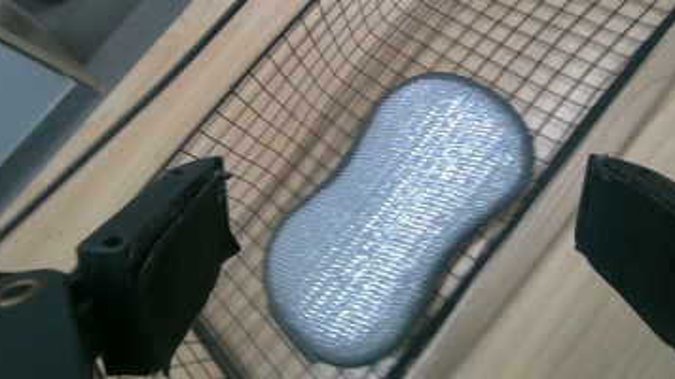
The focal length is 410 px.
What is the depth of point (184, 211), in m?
0.073
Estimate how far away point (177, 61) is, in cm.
34.2
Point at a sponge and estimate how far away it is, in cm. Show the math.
Pixel: (402, 216)
Edges: (292, 341), (496, 94)
Size in the image = √((496 - 292)² + (341 - 94)²) = 320 px
Actual size ≈ 17.4 cm
Distance = focal length · actual size / size in the image = 410 · 17.4 / 320 = 22.3 cm
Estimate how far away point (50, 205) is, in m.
0.332
